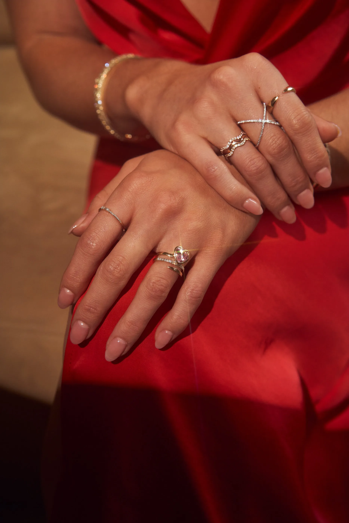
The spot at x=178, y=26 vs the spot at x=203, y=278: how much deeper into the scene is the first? 8.5 cm
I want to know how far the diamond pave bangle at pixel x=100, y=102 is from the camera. 32.1 cm
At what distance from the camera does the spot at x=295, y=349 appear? 25.3 cm
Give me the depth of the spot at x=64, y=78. 33.6 cm
